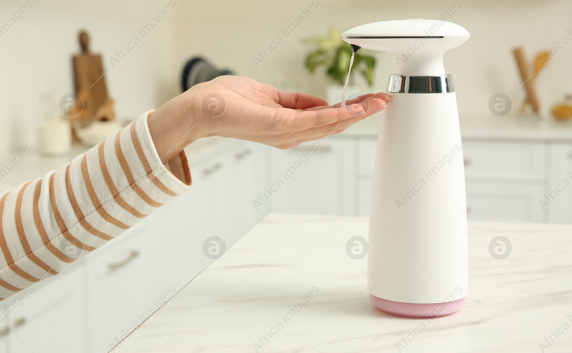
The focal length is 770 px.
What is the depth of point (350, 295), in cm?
63.7
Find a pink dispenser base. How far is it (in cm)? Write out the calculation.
Pixel: (416, 308)
Endpoints: (371, 303), (462, 307)
Span in the image = sqrt((462 - 371)**2 + (307 - 303)**2) = 91 px
Real span ~ 7.0 cm
Distance = focal length * real span / span in the image = 770 * 7.0 / 91 = 59.2 cm
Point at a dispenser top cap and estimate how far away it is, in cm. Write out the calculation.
Pixel: (407, 29)
Endpoints: (341, 34), (466, 29)
Span in the image = sqrt((466 - 341)**2 + (34 - 29)**2) = 125 px
Real span ~ 9.1 cm
Distance = focal length * real span / span in the image = 770 * 9.1 / 125 = 56.1 cm
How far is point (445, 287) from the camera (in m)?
0.585
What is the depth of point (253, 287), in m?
0.654
